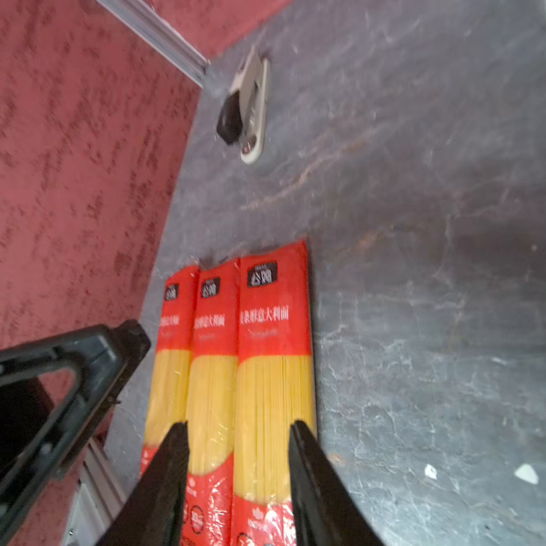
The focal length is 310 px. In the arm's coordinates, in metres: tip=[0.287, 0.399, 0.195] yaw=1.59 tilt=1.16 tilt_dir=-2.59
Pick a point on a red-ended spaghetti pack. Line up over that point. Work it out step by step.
Red-ended spaghetti pack: pixel (276, 366)
Where the gripper would land: (438, 428)
Gap right in the picture ≈ -0.110 m
Gap up in the picture ≈ 0.046 m
Picture right, in the arm's axes = (cos(yaw), sin(yaw)) = (cos(1.59), sin(1.59)) = (-0.019, 1.000)
Picture up, in the arm's axes = (-sin(yaw), cos(yaw)) = (-1.000, -0.019)
Move = gap right · picture right + gap up · picture up = -0.110 · (-0.019, 1.000) + 0.046 · (-1.000, -0.019) = (-0.044, -0.111) m
New position = tip + move = (0.287, 0.399) + (-0.044, -0.111) = (0.243, 0.288) m
Length of the move = √((-0.044)² + (-0.111)²) = 0.119 m
Lined up to begin with (within 0.02 m)? 0.119 ≥ 0.02, so no
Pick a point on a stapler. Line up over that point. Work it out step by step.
Stapler: pixel (243, 112)
Where the gripper would land: (438, 428)
Gap right in the picture ≈ -0.122 m
Gap up in the picture ≈ 0.346 m
Picture right, in the arm's axes = (cos(yaw), sin(yaw)) = (cos(1.59), sin(1.59)) = (-0.019, 1.000)
Picture up, in the arm's axes = (-sin(yaw), cos(yaw)) = (-1.000, -0.019)
Move = gap right · picture right + gap up · picture up = -0.122 · (-0.019, 1.000) + 0.346 · (-1.000, -0.019) = (-0.344, -0.129) m
New position = tip + move = (0.287, 0.399) + (-0.344, -0.129) = (-0.057, 0.270) m
Length of the move = √((-0.344)² + (-0.129)²) = 0.367 m
Lined up to begin with (within 0.02 m)? 0.367 ≥ 0.02, so no
